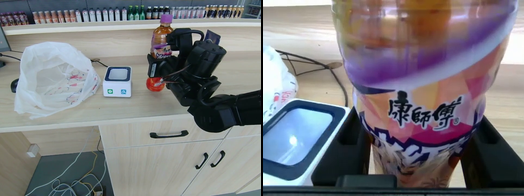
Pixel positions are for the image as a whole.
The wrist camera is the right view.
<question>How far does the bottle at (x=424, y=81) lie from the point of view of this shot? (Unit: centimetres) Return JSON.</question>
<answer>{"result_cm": 5.9}</answer>
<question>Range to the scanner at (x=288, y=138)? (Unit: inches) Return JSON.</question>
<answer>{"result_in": 7.5}</answer>
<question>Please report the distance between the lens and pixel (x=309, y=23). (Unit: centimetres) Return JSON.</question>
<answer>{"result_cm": 45.2}</answer>
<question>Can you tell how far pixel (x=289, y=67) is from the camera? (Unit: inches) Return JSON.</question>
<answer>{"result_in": 19.2}</answer>
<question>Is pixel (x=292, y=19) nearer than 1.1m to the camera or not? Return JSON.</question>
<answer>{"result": true}</answer>
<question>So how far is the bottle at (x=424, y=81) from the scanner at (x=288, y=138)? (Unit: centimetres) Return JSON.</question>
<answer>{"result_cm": 18.5}</answer>
